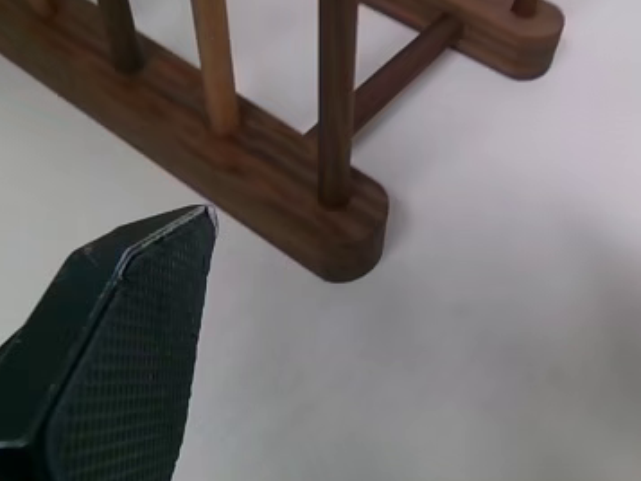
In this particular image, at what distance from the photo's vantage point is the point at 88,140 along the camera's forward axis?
20.8 centimetres

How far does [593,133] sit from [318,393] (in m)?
0.116

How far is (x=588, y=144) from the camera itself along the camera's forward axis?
0.205 metres

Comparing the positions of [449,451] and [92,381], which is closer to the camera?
[92,381]

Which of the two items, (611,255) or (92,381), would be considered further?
(611,255)

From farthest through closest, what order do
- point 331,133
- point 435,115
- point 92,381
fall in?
1. point 435,115
2. point 331,133
3. point 92,381

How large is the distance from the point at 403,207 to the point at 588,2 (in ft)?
0.393

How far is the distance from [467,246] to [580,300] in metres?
0.031

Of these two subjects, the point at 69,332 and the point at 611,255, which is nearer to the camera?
the point at 69,332

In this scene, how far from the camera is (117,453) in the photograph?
7.3cm

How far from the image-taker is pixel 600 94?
0.716ft

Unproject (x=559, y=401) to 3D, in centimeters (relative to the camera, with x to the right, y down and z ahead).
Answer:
(5.4, 3.6, 15.8)

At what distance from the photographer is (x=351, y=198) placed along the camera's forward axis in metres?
0.173

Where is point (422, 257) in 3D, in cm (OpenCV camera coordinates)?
(2.7, 0.4, 18.2)

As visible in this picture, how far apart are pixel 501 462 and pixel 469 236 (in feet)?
0.194

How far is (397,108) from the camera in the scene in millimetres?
215

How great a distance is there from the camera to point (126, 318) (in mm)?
76

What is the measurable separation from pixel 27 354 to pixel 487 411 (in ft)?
0.374

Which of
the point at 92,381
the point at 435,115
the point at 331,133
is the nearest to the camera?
the point at 92,381

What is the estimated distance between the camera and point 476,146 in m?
0.206

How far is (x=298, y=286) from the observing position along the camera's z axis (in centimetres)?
17.8

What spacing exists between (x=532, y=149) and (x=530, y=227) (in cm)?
3.0

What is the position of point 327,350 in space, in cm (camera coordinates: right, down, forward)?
(0.2, 2.5, 16.9)
